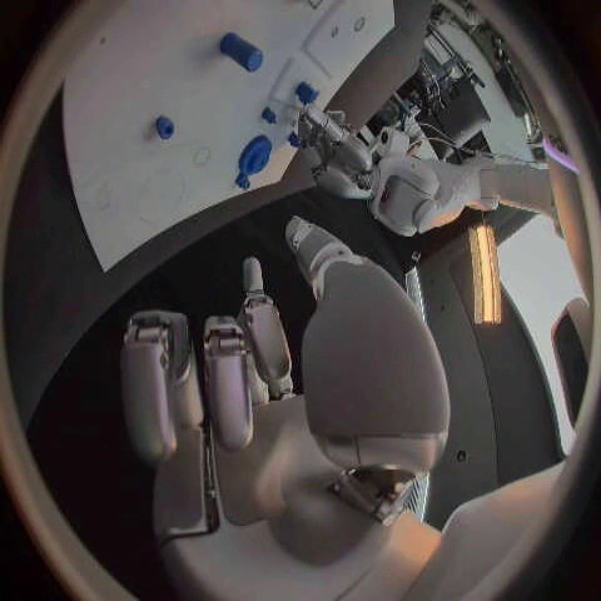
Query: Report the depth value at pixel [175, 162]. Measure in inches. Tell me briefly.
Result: From the lens, pixel [175, 162] is about 5 inches away.
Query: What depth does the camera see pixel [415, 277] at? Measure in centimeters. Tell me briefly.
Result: Measured from the camera, pixel [415, 277] is 223 centimeters away.
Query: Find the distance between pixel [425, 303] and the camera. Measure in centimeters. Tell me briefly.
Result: The z-distance from the camera to pixel [425, 303] is 191 centimeters.
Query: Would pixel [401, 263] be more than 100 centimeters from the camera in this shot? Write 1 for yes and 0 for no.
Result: 1
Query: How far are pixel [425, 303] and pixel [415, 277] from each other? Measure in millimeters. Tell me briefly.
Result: Taking depth into account, pixel [425, 303] and pixel [415, 277] are 460 millimeters apart.
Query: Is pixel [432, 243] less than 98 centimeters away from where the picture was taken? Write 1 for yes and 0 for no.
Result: 0
